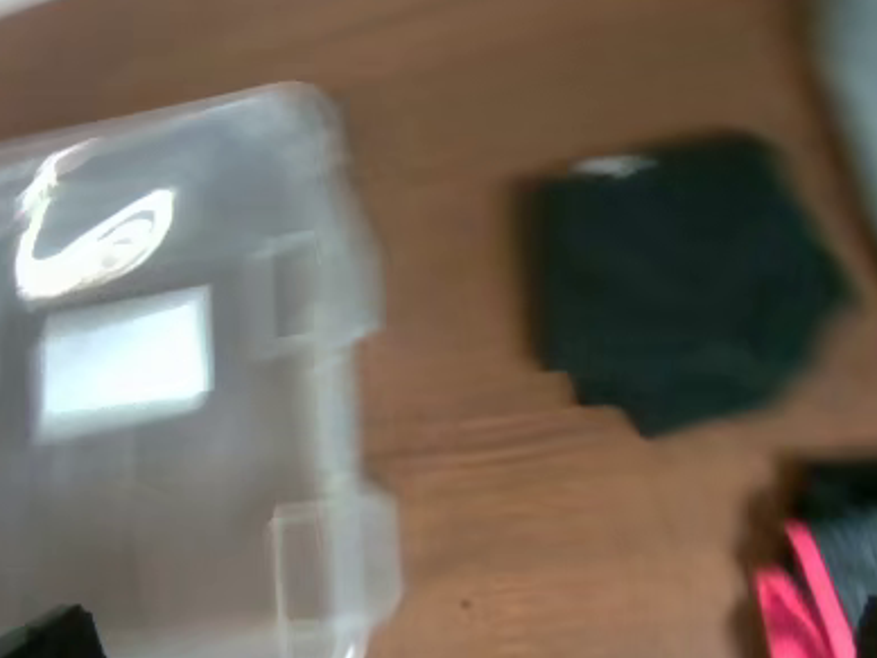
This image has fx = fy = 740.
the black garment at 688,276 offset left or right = 12.4 centimeters to the right
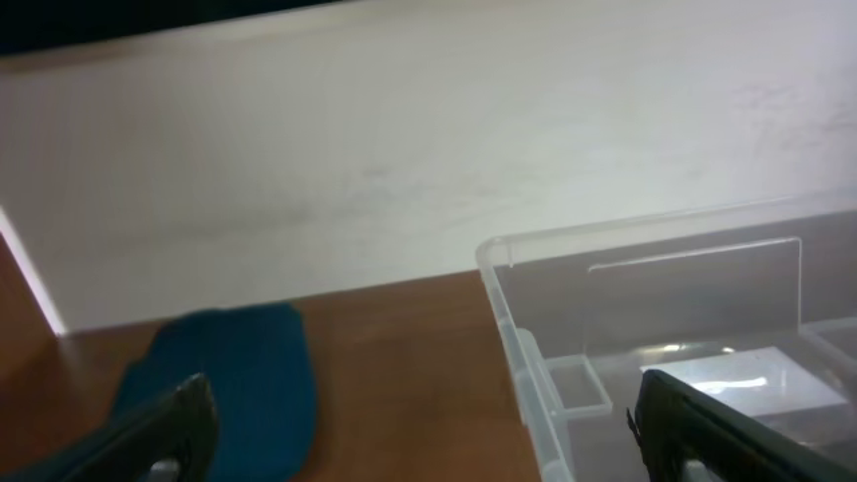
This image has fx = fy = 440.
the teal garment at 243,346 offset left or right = 19.1 centimeters to the left
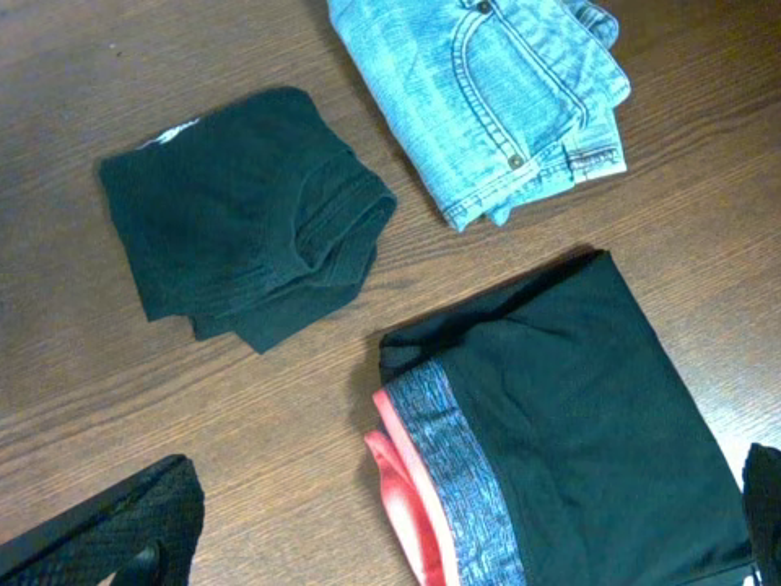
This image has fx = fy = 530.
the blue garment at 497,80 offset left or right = 2.9 centimeters to the right
